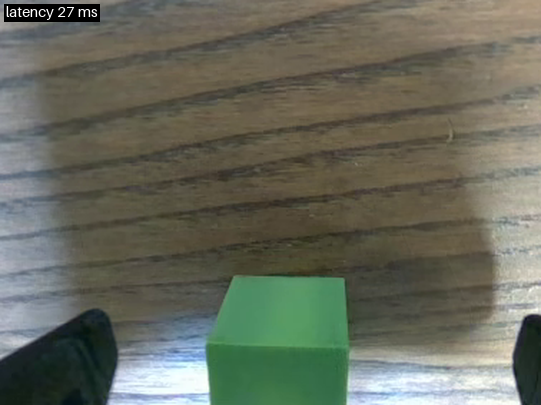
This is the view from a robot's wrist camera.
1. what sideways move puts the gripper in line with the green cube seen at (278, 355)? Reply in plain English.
0.5cm left to line up with the green cube seen at (278, 355).
